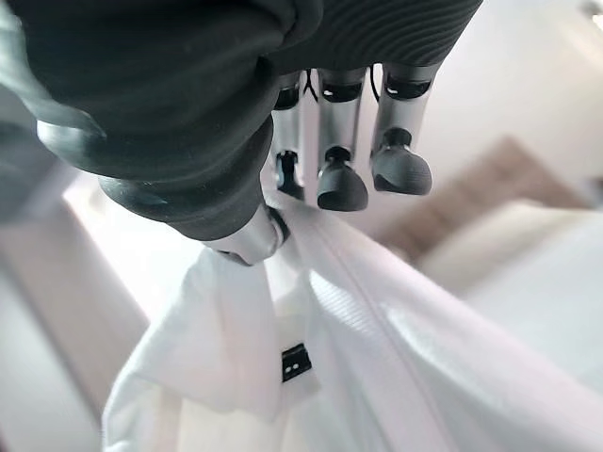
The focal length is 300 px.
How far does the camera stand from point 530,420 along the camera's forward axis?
0.077 m

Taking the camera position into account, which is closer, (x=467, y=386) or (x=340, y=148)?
(x=467, y=386)

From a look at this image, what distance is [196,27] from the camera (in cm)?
4.4

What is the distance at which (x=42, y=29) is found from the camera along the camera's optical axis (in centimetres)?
3.9

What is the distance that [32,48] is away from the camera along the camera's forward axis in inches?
1.57

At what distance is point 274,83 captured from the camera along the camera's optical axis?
0.066m

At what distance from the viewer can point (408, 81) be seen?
0.348 ft

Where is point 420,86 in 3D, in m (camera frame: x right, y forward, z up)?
(0.049, 0.109, 0.057)

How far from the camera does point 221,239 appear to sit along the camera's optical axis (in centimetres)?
9.2

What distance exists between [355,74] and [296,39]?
5.0cm

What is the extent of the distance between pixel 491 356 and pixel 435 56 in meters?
0.090

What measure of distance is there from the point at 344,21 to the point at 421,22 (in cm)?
2.0

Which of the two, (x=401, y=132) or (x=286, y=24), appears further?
(x=401, y=132)

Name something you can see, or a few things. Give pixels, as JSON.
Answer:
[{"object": "white fabric", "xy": [395, 376]}]

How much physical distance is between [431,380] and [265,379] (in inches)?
2.44

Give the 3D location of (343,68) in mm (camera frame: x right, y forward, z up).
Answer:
(18, 95, 56)

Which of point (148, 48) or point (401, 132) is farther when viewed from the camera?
point (401, 132)

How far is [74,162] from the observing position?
61 mm
